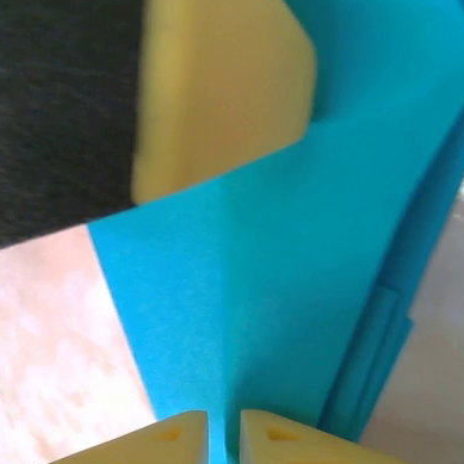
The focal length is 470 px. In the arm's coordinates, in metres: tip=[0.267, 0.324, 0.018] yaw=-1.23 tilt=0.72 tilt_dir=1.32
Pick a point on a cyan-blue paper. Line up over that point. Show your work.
Cyan-blue paper: pixel (242, 274)
Where the gripper would land: (248, 419)
Offset right in the image ≈ -0.001 m
Offset up in the image ≈ 0.031 m
Image right, in the arm's axes = (cos(yaw), sin(yaw)) = (cos(-1.23), sin(-1.23)) = (0.334, -0.942)
Image up, in the arm's axes = (-sin(yaw), cos(yaw)) = (0.942, 0.334)
Move = offset right × image right + offset up × image up = -0.001 × (0.334, -0.942) + 0.031 × (0.942, 0.334) = (0.029, 0.011) m
New position = tip + move = (0.267, 0.324) + (0.029, 0.011) = (0.296, 0.335) m
Length of the move = √(0.029² + 0.011²) = 0.031 m
Lined up to begin with (within 0.02 m)? 0.031 ≥ 0.02, so no
